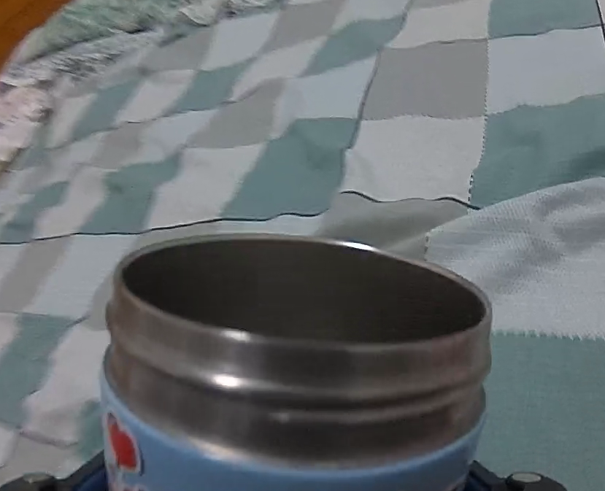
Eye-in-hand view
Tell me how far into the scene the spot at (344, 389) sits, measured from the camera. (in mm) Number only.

67

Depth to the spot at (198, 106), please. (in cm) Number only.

60.6

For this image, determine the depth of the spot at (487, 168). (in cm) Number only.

31.5

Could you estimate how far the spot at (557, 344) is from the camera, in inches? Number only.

8.5

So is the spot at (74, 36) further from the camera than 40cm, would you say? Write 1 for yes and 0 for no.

1

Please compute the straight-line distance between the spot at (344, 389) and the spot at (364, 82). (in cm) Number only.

41.3

